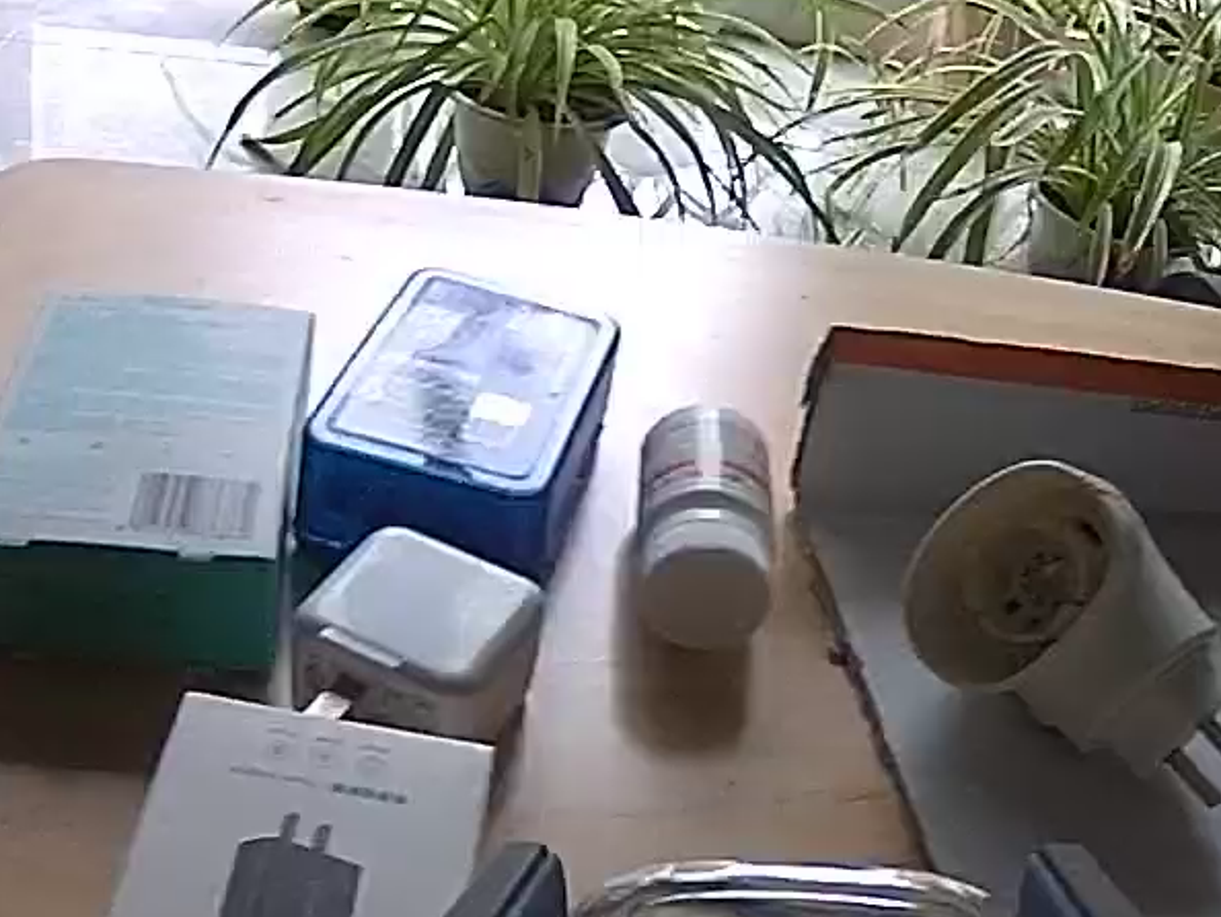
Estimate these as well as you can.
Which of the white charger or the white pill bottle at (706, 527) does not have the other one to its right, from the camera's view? the white pill bottle
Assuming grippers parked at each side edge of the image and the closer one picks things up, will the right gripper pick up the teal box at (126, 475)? no
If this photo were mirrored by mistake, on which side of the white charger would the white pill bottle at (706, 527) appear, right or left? left
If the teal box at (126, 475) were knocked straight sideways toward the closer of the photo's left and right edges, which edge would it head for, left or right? left
